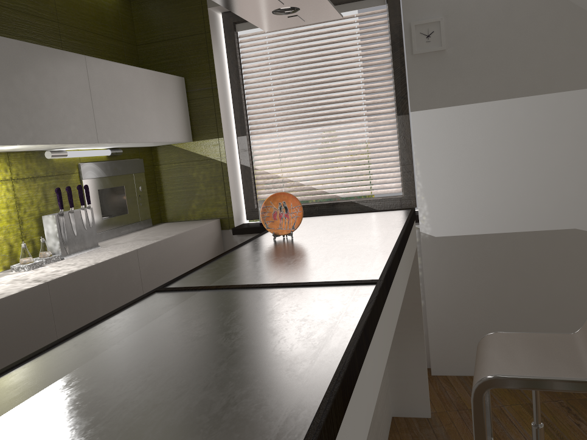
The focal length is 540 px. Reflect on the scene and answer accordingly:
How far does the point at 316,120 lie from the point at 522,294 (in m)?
1.70

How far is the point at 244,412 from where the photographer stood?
2.45ft

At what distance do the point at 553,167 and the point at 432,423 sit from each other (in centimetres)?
156

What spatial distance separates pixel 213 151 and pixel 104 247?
3.62 feet

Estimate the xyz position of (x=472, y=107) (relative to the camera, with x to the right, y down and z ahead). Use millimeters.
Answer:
(1026, -648, 3103)

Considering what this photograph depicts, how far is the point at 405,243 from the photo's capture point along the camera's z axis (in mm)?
2052

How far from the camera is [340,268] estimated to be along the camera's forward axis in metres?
1.57

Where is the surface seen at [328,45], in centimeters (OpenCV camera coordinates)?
(93, -467, 1448)

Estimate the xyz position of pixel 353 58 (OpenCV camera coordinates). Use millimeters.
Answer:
(1672, -4499, 15001)

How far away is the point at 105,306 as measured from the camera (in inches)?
96.4

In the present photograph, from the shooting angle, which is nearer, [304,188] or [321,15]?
[321,15]

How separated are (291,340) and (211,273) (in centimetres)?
75

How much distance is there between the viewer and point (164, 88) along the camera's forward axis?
3376mm

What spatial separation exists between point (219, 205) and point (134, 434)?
3.05 meters

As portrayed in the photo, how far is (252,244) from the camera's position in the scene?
2.19m

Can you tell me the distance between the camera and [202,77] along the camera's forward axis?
3.63 metres

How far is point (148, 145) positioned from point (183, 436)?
306 cm

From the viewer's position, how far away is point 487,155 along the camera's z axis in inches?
123

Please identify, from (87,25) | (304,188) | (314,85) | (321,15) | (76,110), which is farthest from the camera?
(314,85)

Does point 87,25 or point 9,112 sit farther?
point 87,25

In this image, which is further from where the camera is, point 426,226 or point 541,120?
point 426,226

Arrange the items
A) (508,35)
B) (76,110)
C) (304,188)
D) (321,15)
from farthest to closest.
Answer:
(304,188) → (508,35) → (76,110) → (321,15)

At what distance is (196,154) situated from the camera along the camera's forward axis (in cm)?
372
